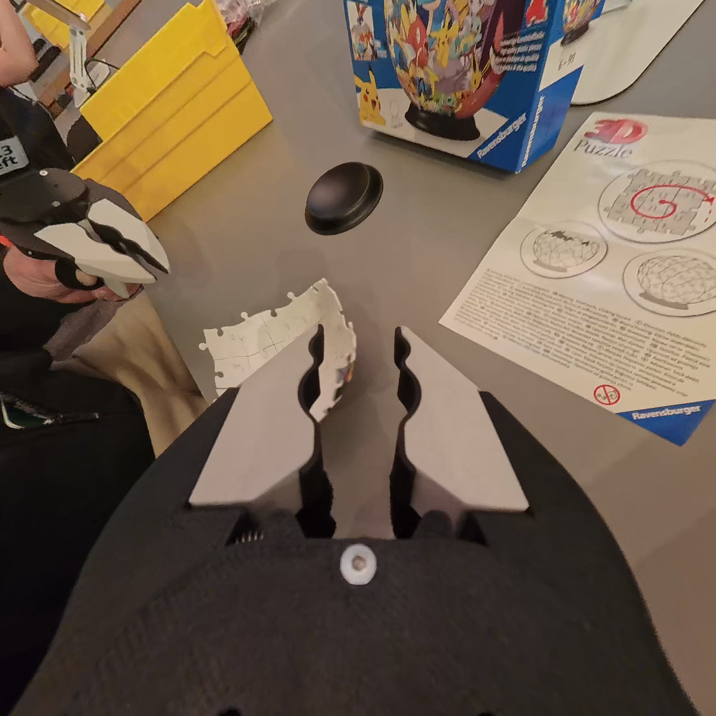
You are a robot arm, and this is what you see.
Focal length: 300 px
Give the depth of the paper leaflet at (600, 271) relative to the camera.
a. 0.292 m
b. 0.435 m
c. 0.195 m

c

How far into the scene is the puzzle box at (465, 77), counting from the camera?
a. 0.154 m
b. 0.308 m
c. 0.436 m
d. 0.218 m

d

Quick check: how far is the puzzle box at (465, 77) from the paper leaflet at (600, 271)?
a. 0.352 m
b. 0.081 m
c. 0.039 m
d. 0.169 m

d

Work out whether point (358, 395) or the yellow box at (174, 108) is the more distant one.
a. point (358, 395)
b. the yellow box at (174, 108)

b

Can you tell how far point (484, 468) is from the camera?
a. 0.070 m
b. 0.034 m
c. 0.008 m
d. 0.017 m

a

Checking: how far is the shell at (251, 341) from my camera right now?
a. 0.256 m
b. 0.177 m

a

As seen in the photo, which lies farther from the camera: point (35, 368) or point (659, 530)?
a. point (35, 368)
b. point (659, 530)

a

